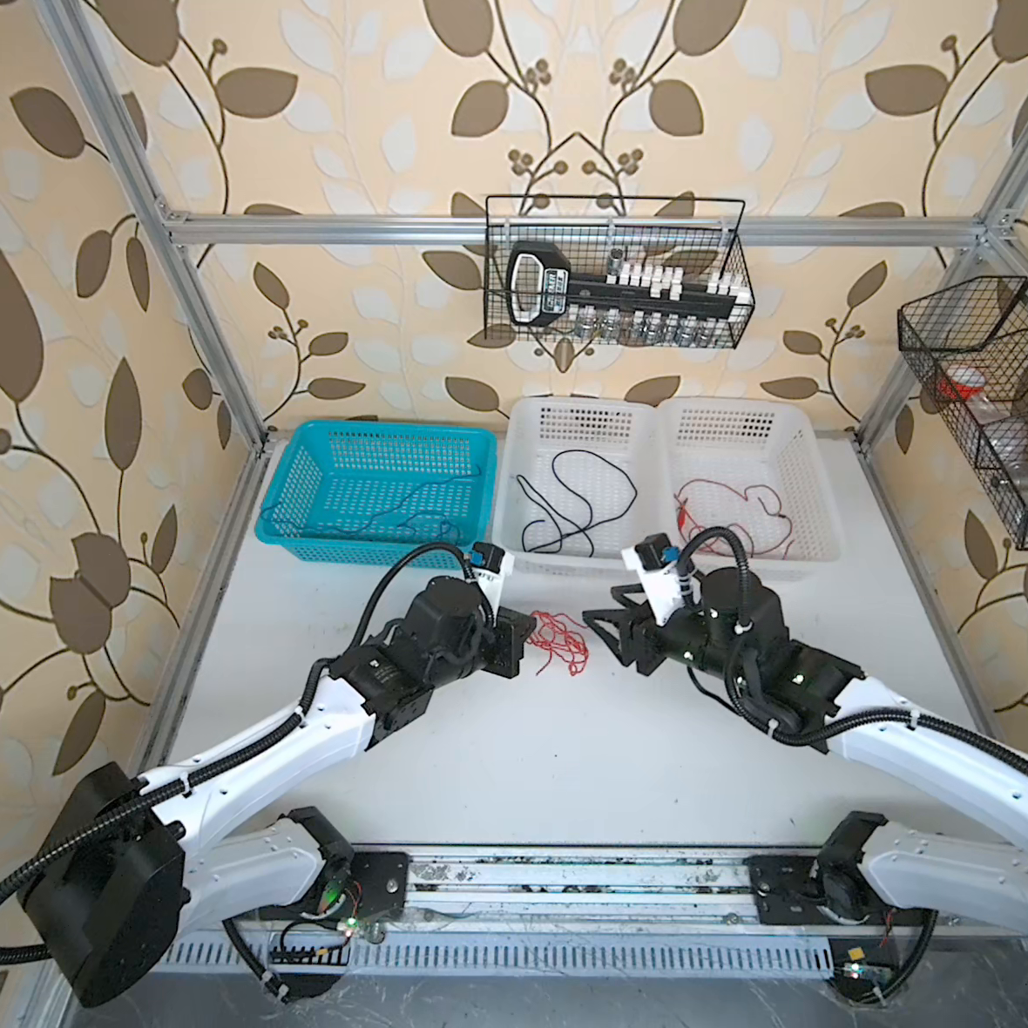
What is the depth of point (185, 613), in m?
1.042
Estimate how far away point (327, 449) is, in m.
1.129
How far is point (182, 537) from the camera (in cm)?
100.9
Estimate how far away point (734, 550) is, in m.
0.556
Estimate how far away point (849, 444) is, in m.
1.218
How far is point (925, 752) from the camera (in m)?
0.499
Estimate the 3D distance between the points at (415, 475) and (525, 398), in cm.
24.4
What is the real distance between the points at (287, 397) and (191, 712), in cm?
57.7
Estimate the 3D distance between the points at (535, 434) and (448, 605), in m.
0.613
